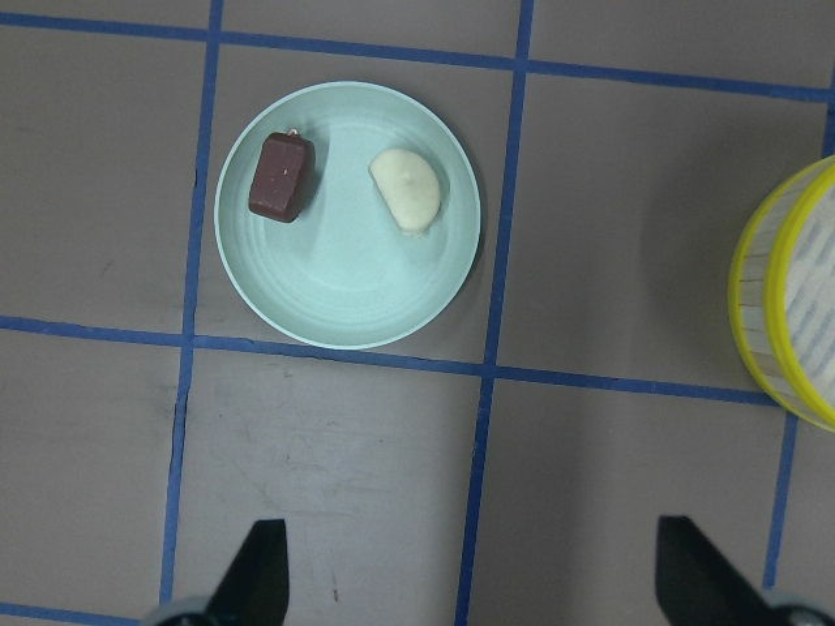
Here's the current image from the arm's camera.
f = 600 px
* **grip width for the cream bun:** 4 cm.
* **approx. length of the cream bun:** 6 cm.
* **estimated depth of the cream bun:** 44 cm.
